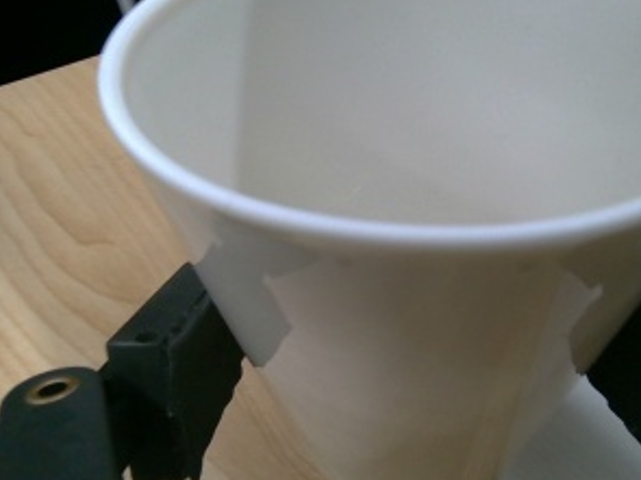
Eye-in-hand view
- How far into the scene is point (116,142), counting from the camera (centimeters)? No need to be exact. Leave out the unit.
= 32
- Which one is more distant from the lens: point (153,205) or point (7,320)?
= point (153,205)
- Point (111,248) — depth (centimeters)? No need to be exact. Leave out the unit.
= 25
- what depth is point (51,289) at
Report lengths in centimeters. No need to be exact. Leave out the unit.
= 24
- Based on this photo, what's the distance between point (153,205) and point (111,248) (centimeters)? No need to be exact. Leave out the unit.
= 3
